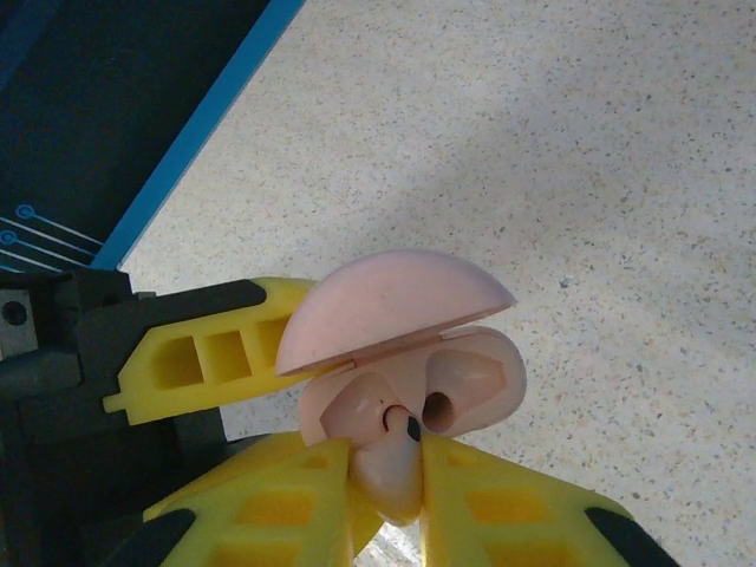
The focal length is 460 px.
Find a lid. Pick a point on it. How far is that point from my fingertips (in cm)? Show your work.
Where the fingertips would meet: pixel (386, 460), depth ~ 9.3 cm
Lid: pixel (390, 300), depth ~ 7.9 cm
Ahead = object depth - fingertip depth = 7.9 - 9.3 = -1.4 cm
Right of the fingertips ~ 0.0 cm
Down from the fingertips ~ -3.3 cm
Straight-line distance = sqrt(ahead**2 + right**2 + down**2) = sqrt((-1.4)**2 + 0.0**2 + (-3.3)**2) = 3.6 cm
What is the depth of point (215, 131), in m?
0.570
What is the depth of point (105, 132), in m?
0.564
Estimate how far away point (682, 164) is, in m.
0.312
